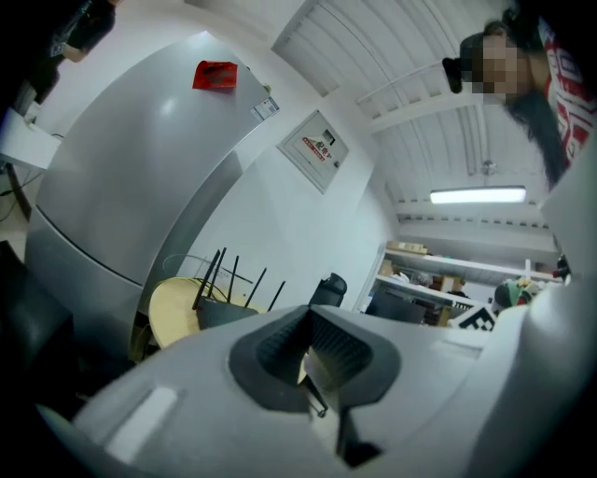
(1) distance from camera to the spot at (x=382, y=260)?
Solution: 169 centimeters, roughly.
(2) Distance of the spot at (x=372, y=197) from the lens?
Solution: Looks like 160 centimeters.
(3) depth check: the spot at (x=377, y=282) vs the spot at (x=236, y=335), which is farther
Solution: The spot at (x=377, y=282) sits farther back.
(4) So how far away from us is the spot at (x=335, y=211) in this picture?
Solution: The camera is 99 centimeters from the spot at (x=335, y=211).
